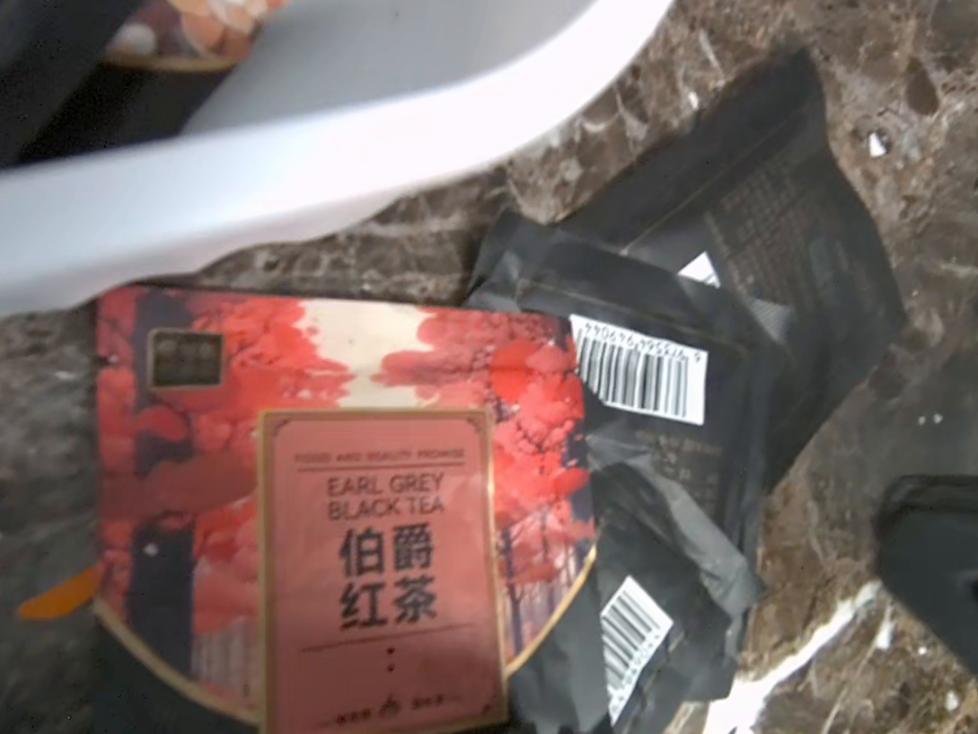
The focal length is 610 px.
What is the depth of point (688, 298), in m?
0.14
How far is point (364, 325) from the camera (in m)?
0.10
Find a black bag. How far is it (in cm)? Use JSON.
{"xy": [740, 208], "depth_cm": 14.6}
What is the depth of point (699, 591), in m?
0.14
